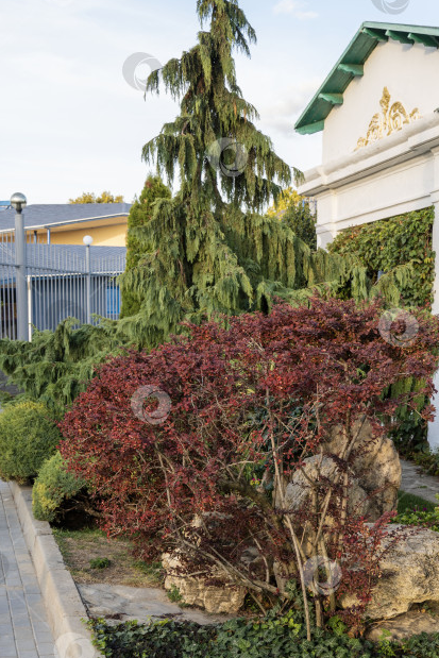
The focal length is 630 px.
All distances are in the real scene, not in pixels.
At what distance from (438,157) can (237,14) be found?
3.24m

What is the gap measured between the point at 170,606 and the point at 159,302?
345cm

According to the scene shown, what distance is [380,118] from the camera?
410 inches

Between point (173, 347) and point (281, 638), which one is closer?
point (281, 638)

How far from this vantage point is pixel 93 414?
4.43m

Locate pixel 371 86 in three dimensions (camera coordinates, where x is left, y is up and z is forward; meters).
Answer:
(-2.54, 4.05, 10.64)

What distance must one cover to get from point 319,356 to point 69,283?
15267mm

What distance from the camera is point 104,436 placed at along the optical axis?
425cm

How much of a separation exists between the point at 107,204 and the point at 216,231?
24018mm

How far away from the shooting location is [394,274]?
884cm

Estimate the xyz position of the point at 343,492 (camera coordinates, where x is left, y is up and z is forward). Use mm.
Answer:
(-769, -1013, 3892)

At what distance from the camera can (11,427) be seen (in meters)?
7.06

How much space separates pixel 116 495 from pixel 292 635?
161 centimetres

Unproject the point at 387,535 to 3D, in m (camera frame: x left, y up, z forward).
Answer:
(-0.97, -1.19, 3.64)

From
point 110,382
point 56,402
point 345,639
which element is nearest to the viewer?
point 345,639

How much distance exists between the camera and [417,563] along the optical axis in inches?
154

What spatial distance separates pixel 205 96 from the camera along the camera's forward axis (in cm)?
821

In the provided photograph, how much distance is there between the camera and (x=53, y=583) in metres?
4.47

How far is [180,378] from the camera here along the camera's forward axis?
403 centimetres

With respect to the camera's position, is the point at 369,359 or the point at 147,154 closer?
the point at 369,359

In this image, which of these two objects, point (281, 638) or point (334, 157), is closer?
point (281, 638)

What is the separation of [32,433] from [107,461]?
10.1ft

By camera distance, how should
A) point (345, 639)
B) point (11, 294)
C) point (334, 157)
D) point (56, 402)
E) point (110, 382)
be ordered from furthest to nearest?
point (11, 294) > point (334, 157) > point (56, 402) > point (110, 382) > point (345, 639)
